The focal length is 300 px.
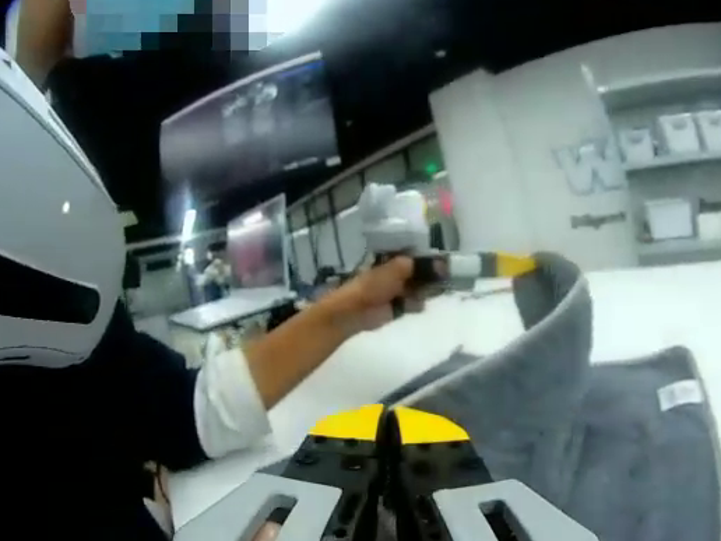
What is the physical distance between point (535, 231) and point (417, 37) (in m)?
2.135

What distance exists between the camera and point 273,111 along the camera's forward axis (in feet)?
2.263

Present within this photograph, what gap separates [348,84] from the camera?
2.795 m

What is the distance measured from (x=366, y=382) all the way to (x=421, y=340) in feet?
0.651

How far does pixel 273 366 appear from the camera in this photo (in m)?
0.295

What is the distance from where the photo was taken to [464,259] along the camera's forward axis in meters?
0.286

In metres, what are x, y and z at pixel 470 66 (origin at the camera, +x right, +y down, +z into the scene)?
(1.100, -2.132, 2.388)

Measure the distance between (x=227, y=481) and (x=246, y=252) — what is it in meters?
0.699

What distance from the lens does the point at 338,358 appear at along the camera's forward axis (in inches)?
22.73

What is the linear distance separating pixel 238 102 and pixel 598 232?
2725 mm

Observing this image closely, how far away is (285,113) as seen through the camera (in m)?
0.686

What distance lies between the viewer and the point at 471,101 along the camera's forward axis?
2501 millimetres

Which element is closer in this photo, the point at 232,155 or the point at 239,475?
the point at 239,475

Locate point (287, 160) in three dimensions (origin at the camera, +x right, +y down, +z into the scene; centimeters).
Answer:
(-19.0, -28.1, 70.5)

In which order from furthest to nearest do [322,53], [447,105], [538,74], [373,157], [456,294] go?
1. [373,157]
2. [447,105]
3. [538,74]
4. [456,294]
5. [322,53]

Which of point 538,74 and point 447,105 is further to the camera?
point 447,105

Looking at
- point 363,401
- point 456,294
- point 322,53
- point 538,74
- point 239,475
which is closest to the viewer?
point 239,475

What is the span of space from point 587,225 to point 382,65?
8.192 feet

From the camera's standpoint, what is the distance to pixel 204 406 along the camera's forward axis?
0.254 meters

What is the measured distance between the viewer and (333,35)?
1956mm

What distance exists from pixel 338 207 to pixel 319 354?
5.298 meters

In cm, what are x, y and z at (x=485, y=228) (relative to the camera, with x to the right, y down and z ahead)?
(122.4, -41.5, 271.0)

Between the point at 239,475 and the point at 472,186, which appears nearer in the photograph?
the point at 239,475
